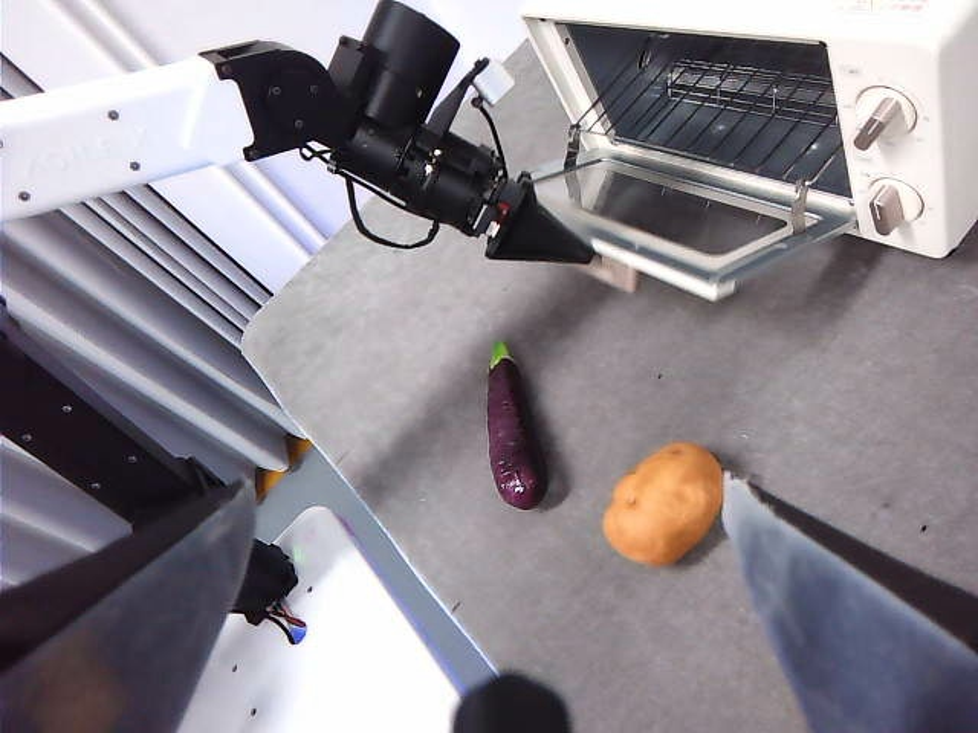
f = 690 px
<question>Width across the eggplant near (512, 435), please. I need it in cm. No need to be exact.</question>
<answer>roughly 4 centimeters</answer>
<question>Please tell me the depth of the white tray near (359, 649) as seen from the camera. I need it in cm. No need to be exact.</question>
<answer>roughly 56 centimeters</answer>
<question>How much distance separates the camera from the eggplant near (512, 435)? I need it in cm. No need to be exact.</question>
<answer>roughly 56 centimeters</answer>
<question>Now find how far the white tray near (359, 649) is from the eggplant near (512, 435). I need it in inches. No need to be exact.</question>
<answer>roughly 8 inches</answer>
